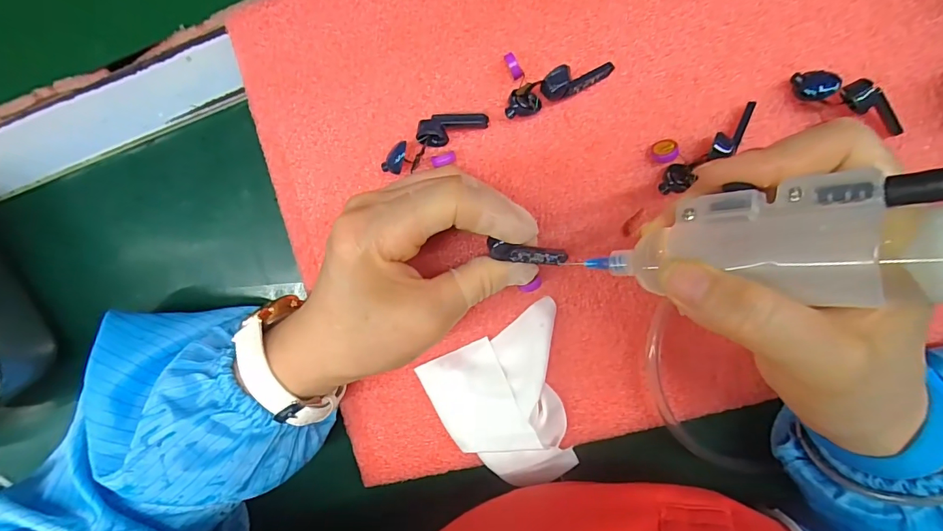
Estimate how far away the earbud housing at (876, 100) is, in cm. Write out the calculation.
Edge pixels: (844, 85), (902, 133)
True span ~ 3.4 cm
Span in pixels = sqrt((902 - 844)**2 + (133 - 85)**2) = 75 px
Focal length ~ 440 px
Distance = focal length * true span / span in pixels = 440 * 3.4 / 75 = 19.9 cm
